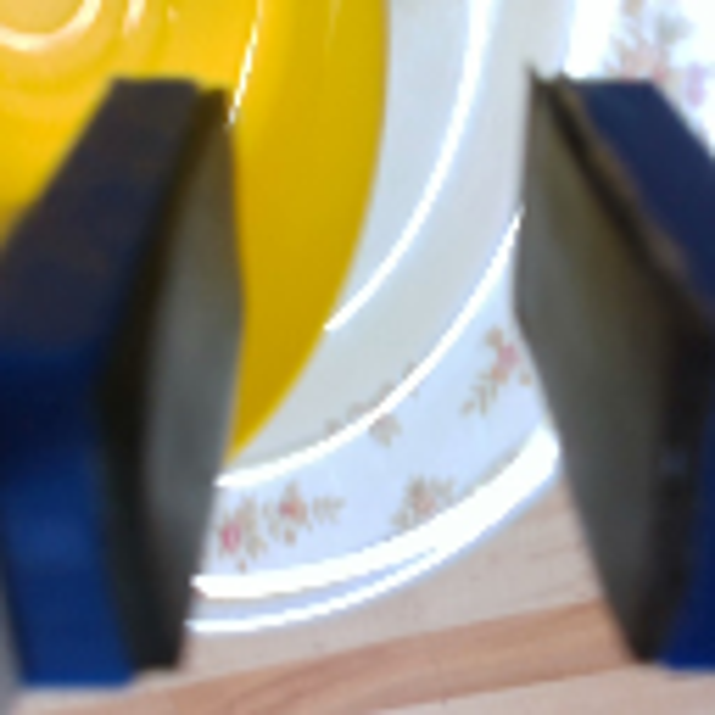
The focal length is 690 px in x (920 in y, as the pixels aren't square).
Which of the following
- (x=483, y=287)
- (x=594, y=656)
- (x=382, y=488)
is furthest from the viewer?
(x=594, y=656)

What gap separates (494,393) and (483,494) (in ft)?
0.101

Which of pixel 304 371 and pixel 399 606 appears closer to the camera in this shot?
pixel 304 371

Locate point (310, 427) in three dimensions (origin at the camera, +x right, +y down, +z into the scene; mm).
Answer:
(-14, 16, 199)

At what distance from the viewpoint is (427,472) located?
0.206 metres

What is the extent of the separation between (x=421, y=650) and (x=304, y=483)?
0.080 meters

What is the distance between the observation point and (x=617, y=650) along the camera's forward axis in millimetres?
253

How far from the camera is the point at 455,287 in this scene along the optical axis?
176mm

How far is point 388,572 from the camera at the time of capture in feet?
0.758

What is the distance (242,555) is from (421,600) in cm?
6.3

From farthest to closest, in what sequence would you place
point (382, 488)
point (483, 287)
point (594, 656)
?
point (594, 656) > point (382, 488) > point (483, 287)

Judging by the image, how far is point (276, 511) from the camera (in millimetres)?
216

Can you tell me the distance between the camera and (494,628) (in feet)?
0.814

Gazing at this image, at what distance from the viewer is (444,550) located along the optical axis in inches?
8.83

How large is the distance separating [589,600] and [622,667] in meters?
0.036

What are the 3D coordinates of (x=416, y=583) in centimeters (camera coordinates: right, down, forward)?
(2.0, 5.9, 23.8)

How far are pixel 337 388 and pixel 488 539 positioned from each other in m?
0.069

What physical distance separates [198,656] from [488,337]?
5.96 inches

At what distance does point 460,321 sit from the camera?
0.180m

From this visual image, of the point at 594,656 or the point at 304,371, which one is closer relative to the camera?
the point at 304,371

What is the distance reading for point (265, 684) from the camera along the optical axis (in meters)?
0.270

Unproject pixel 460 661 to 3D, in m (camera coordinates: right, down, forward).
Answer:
(0.038, 0.086, 0.259)

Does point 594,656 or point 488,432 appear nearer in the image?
point 488,432
